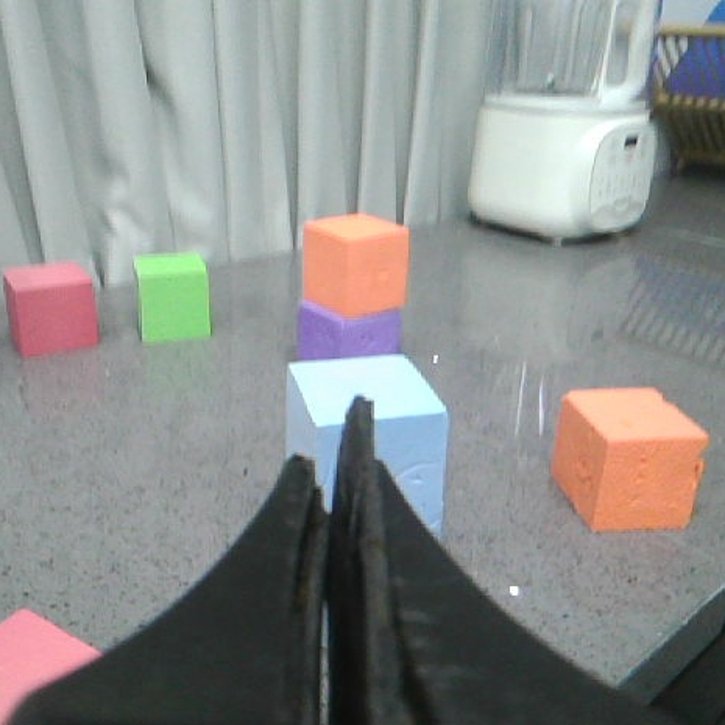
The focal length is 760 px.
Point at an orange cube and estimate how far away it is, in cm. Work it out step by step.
Location: (627, 456)
Endpoints: (552, 459), (700, 459)
Span in the image = 700 − 552 = 148 px
Physical span ≈ 8.6 cm
Distance = focal length × physical span ÷ span in the image = 760 × 8.6 ÷ 148 = 44.2 cm
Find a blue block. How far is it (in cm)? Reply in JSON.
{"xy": [412, 417], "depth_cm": 31.4}
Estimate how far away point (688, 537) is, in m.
0.440
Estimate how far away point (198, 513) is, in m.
0.447
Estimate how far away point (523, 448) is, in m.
0.525
